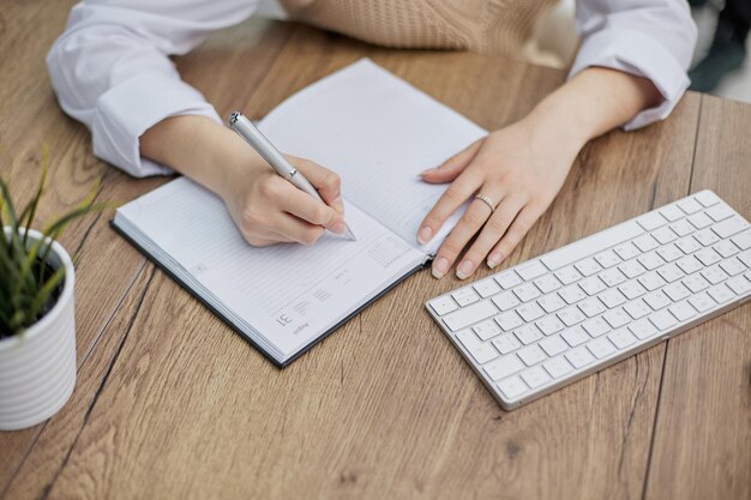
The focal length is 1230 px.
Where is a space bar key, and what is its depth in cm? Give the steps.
Position in the image: (592, 245)
Opposite edges: (542, 263), (640, 226)
Apparent size = √((640 − 542)² + (263 − 226)²) = 105 px
Physical size ≈ 8.6 cm
Depth = focal length × physical size / apparent size = 1230 × 8.6 / 105 = 100.7 cm
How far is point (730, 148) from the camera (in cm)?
112.7
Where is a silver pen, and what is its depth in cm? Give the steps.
Position in the image: (275, 157)
Opposite edges: (230, 114), (355, 239)
Apparent size = √((355 − 230)² + (239 − 114)²) = 177 px
Physical size ≈ 13.9 cm
Depth = focal length × physical size / apparent size = 1230 × 13.9 / 177 = 96.6 cm
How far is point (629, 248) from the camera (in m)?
1.02
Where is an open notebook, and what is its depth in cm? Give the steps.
Position in the image: (329, 267)
Opposite edges: (199, 296), (455, 113)
Apparent size = √((455 − 199)² + (296 − 113)²) = 315 px
Physical size ≈ 26.8 cm
Depth = focal length × physical size / apparent size = 1230 × 26.8 / 315 = 104.6 cm
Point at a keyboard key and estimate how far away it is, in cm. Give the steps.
Position in the image: (469, 315)
Opposite edges: (445, 323), (494, 306)
Apparent size = √((494 − 445)² + (323 − 306)²) = 52 px
Physical size ≈ 4.1 cm
Depth = focal length × physical size / apparent size = 1230 × 4.1 / 52 = 97.0 cm
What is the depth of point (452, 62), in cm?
123.4
